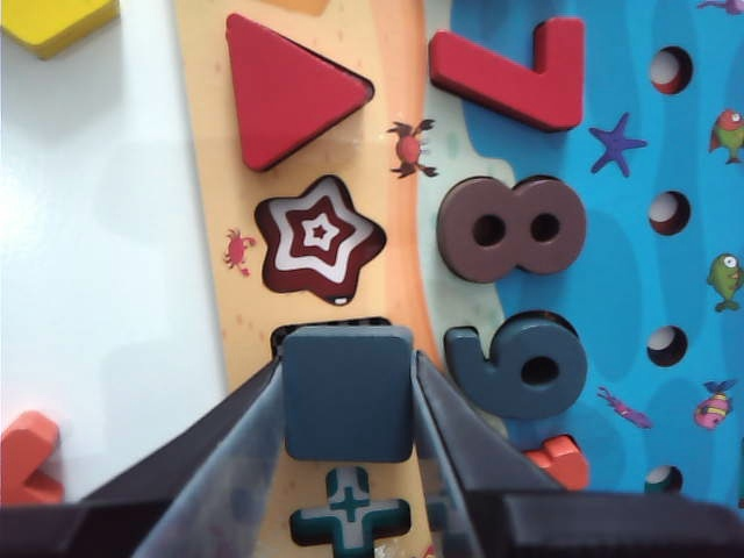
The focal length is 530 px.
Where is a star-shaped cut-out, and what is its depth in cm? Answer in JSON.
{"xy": [320, 238], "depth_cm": 14.3}
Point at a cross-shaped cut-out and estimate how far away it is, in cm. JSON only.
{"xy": [347, 512], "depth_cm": 15.8}
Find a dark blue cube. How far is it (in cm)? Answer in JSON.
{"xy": [350, 394], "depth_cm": 11.3}
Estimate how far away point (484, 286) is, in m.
0.144
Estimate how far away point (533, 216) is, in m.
0.136
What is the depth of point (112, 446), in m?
0.141
